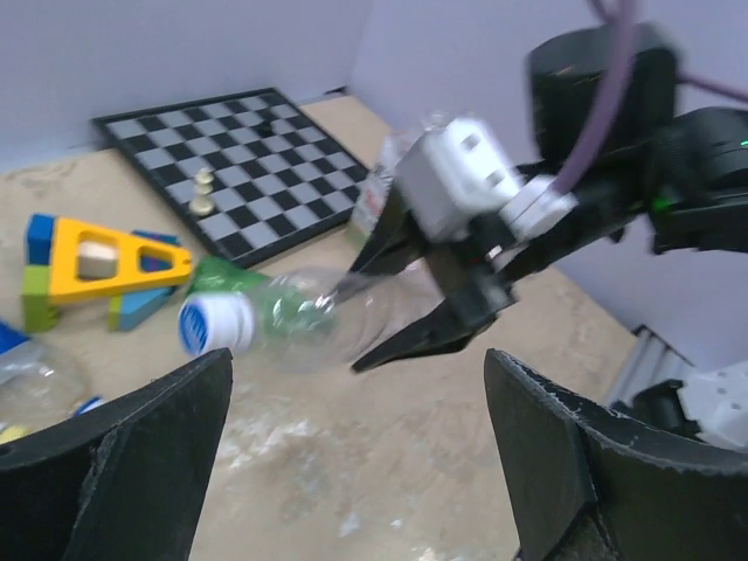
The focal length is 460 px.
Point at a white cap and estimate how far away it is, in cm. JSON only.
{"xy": [216, 320], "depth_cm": 20.0}
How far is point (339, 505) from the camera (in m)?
0.43
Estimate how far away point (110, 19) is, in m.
0.54
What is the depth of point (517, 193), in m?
0.18
